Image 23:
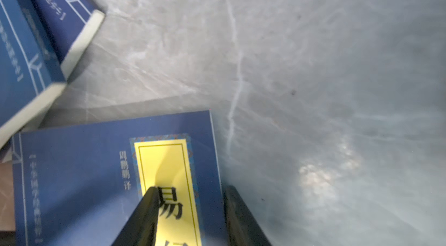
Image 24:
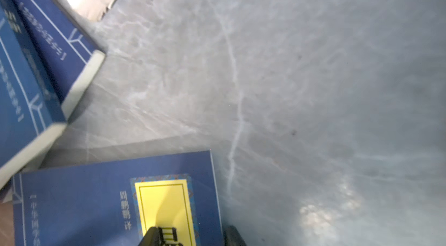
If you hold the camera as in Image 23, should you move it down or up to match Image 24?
up
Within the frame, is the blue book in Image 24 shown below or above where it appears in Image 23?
below
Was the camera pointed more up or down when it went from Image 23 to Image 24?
up
